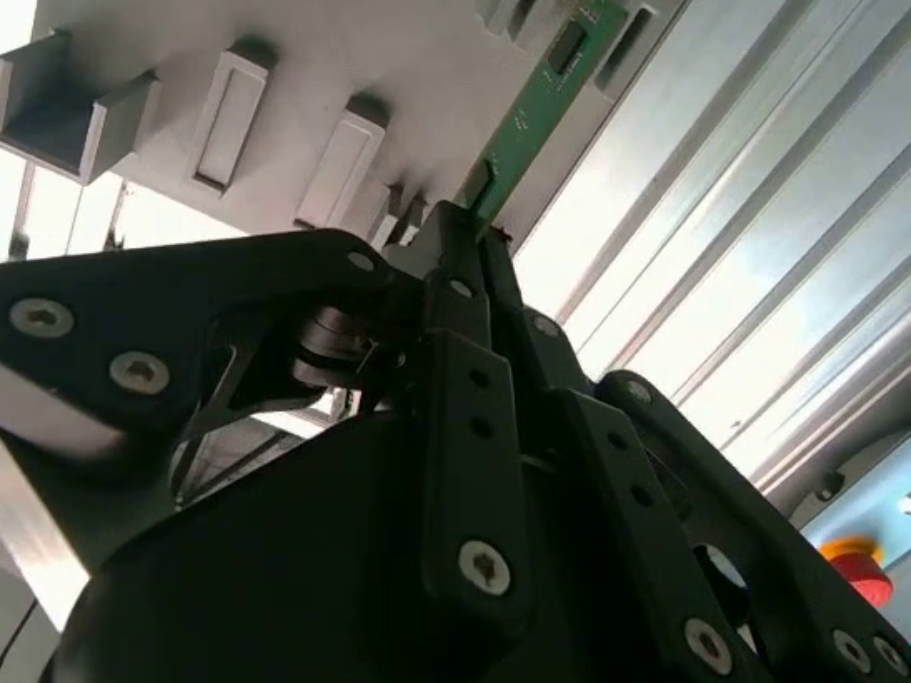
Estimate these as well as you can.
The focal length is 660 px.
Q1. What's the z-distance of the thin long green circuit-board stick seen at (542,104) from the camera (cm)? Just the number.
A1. 16.1

